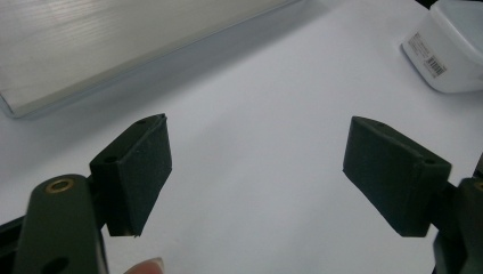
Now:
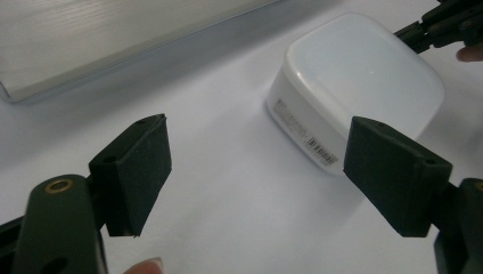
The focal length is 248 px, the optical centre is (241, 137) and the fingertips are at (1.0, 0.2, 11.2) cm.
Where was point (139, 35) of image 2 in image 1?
[137, 49]
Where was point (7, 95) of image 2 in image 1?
[10, 111]
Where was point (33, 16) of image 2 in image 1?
[34, 36]
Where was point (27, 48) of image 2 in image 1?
[29, 66]
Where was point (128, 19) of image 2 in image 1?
[125, 35]
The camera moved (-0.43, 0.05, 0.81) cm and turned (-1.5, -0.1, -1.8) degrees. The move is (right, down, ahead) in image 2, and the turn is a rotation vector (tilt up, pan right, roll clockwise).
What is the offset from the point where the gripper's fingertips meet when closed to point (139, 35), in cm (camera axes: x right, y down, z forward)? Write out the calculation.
Same point in image 1: (137, 49)
Lens distortion: small
Without the rotation = (137, 49) rotated by (1.5, 0.1, 1.8) degrees = (139, 38)
Shift in y = 38 - 35 = 3 px, too small to triangulate
Depth by eye: about 22.1 cm
Right of the camera = (x - centre x) * depth / focal length = (139 - 241) * 22.1 / 248 = -9.1 cm
Down from the camera = (y - centre y) * depth / focal length = (35 - 137) * 22.1 / 248 = -9.1 cm
Offset = (right, down, depth) - fingertips = (-9.1, -9.1, 22.1) - (1.0, 0.2, 11.2) = (-10.1, -9.3, 10.9) cm
Between the fingers? no
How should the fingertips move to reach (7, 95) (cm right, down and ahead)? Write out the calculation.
Same point in image 1: (10, 111)
Lens distortion: small
Without the rotation = (10, 111) rotated by (1.5, 0.1, 1.8) degrees = (11, 97)
Shift in x = 11 - 7 = 4 px, too small to triangulate
Depth by eye: about 17.3 cm
Right of the camera: about -16.5 cm
Down from the camera: about -2.9 cm
Offset = (right, down, depth) - fingertips = (-16.5, -2.9, 17.3) - (1.0, 0.2, 11.2) = (-17.5, -3.1, 6.1) cm
Between the fingers? no
